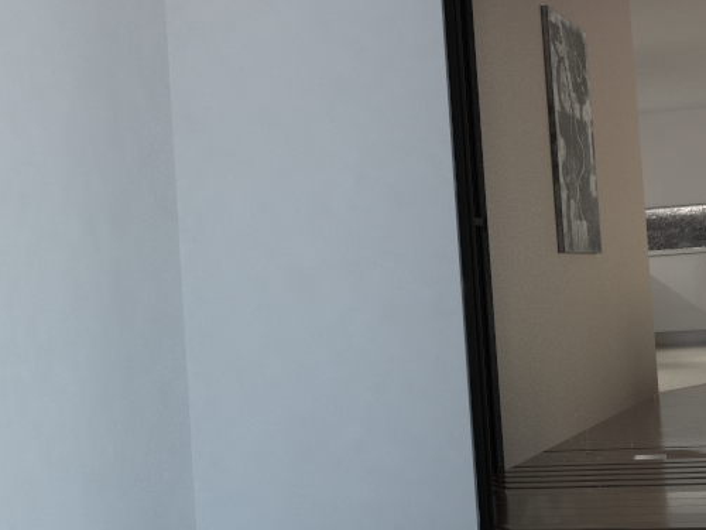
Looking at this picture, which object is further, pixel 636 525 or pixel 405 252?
pixel 636 525

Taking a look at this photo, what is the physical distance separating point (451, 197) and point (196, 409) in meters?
0.90

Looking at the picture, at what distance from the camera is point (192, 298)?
11.1 feet

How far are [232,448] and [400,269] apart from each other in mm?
666

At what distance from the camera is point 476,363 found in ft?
10.5

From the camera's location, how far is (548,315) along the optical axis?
5560mm

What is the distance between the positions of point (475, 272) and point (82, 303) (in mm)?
1012

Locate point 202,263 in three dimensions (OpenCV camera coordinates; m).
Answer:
(-0.41, 0.00, 3.36)

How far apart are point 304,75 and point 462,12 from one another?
1.74 metres

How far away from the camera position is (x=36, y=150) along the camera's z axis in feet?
8.73

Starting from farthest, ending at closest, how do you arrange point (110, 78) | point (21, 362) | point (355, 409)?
point (355, 409), point (110, 78), point (21, 362)

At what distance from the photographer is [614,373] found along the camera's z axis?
6669 millimetres

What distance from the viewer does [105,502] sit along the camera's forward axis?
113 inches

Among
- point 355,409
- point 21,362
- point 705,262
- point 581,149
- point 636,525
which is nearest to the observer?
point 21,362

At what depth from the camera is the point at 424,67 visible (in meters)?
3.21

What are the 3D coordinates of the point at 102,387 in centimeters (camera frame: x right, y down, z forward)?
(-58, 28, 288)

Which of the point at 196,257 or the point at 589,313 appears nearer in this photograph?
the point at 196,257

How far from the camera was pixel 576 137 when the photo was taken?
6.15 m

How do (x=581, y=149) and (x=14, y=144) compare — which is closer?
(x=14, y=144)

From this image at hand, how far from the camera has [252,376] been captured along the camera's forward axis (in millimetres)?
3324

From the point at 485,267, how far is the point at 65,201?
7.86 feet

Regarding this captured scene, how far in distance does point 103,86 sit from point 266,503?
1.17m

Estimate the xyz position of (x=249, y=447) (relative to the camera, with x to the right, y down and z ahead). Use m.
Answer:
(-0.28, 0.49, 3.32)
